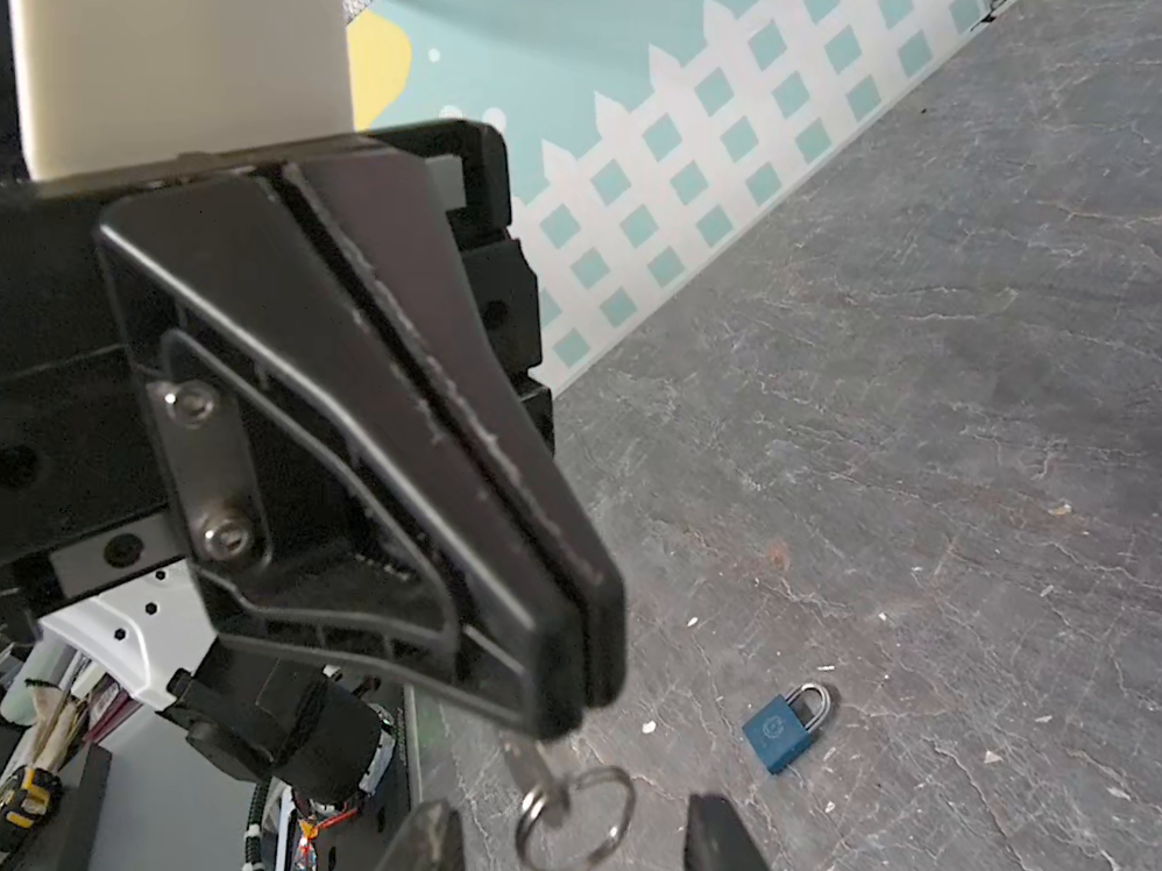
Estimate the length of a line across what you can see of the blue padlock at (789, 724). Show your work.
Real size ≈ 4.6 cm
Opposite edges: (756, 755), (830, 687)
Apparent size = √((830 - 756)² + (755 - 687)²) = 100 px
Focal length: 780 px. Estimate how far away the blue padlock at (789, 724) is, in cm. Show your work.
Depth = focal length · real size / apparent size = 780 · 4.6 / 100 = 35.9 cm
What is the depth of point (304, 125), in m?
0.13
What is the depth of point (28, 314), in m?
0.10
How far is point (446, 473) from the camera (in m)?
0.08
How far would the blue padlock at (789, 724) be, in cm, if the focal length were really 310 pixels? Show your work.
Depth = focal length · real size / apparent size = 310 · 4.6 / 100 = 14.3 cm
